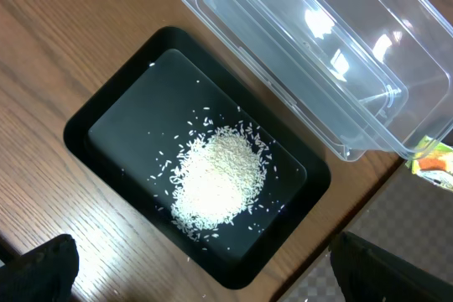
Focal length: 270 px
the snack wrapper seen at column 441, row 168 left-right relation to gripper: right
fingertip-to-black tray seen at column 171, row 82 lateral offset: 1.6in left
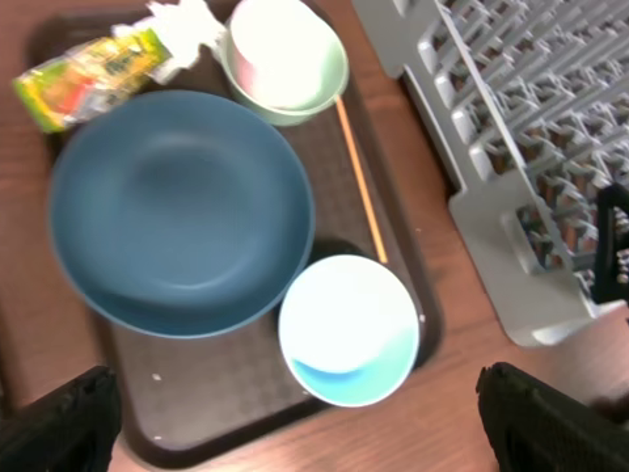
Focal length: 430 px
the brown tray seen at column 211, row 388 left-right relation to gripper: left
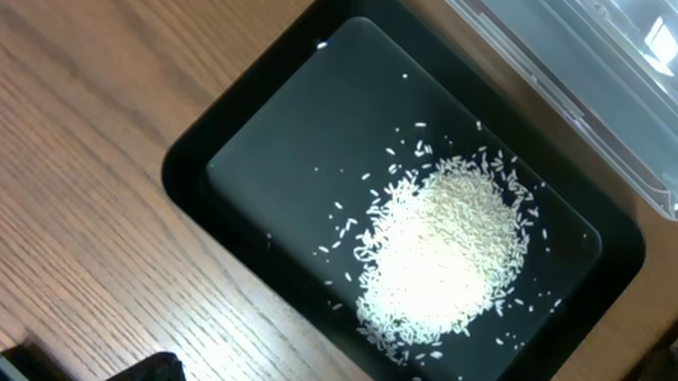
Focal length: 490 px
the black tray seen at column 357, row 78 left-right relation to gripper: left
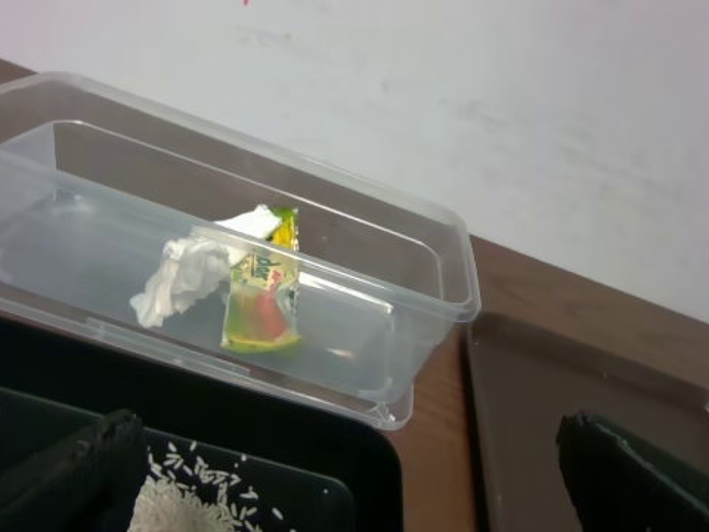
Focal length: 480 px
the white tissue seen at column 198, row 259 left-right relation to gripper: left
